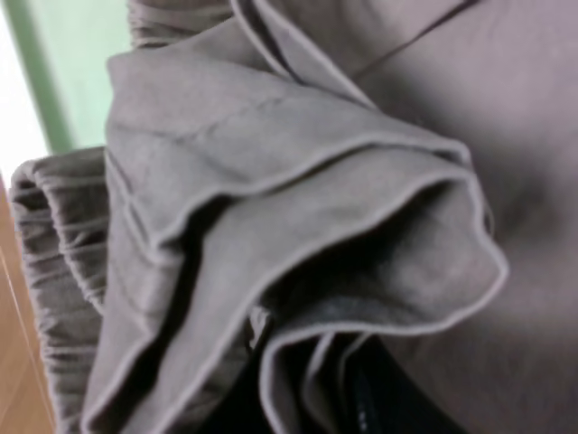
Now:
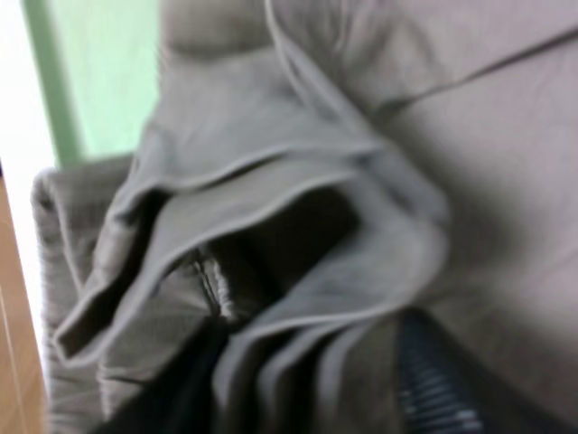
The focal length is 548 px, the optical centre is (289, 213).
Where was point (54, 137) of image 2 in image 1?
[24, 78]
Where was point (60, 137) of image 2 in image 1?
[31, 78]
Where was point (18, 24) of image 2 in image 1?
out of view
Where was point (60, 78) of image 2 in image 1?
[24, 18]
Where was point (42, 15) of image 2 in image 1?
out of view
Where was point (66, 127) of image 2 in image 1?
[35, 68]
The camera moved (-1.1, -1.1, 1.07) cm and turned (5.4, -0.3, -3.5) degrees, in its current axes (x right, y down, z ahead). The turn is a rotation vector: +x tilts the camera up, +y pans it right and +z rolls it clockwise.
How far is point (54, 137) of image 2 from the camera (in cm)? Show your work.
Same point in image 1: (24, 78)
Lens distortion: small
With the camera's turn undone = (24, 78) rotated by (-5.4, 0.3, 3.5) degrees = (40, 117)
Disparity in y = 117 - 137 = -20 px
Pixels from centre = 117 - 213 = -96 px
Depth = (focal length * move down - pixels from centre * move ahead) / disparity = (548 * (-1.1) - (-96) * 1.07) / (-20) = (-602.8 - (-102.72)) / (-20) = -500.08 / (-20) = 25.0 cm
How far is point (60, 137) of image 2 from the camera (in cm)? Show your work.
Same point in image 1: (31, 78)
Lens distortion: small
With the camera's turn undone = (31, 78) rotated by (-5.4, 0.3, 3.5) degrees = (46, 117)
Disparity in y = 117 - 137 = -20 px
Pixels from centre = 117 - 213 = -96 px
Depth = (focal length * move down - pixels from centre * move ahead) / disparity = (548 * (-1.1) - (-96) * 1.07) / (-20) = (-602.8 - (-102.72)) / (-20) = -500.08 / (-20) = 25.0 cm
